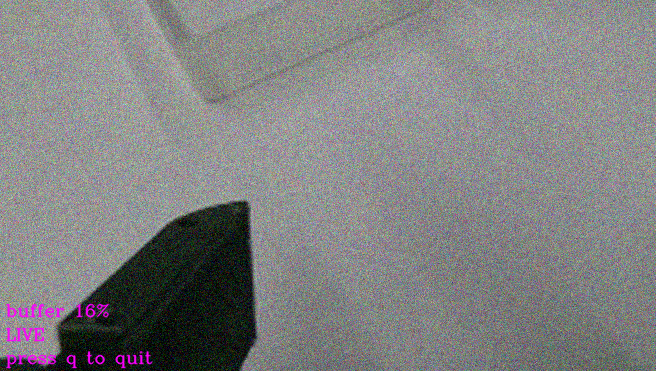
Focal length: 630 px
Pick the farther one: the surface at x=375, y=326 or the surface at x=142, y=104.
surface at x=142, y=104
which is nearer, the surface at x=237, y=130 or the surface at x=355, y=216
surface at x=355, y=216
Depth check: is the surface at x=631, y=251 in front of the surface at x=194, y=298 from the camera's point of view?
no
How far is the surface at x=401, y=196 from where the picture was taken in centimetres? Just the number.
13.6
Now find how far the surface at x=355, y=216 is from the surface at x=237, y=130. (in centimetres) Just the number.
4.0
